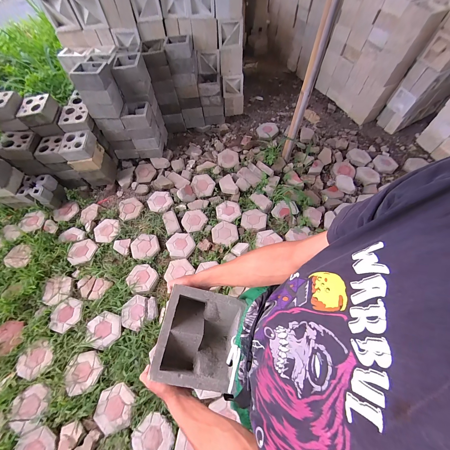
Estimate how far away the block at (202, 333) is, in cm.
50.3
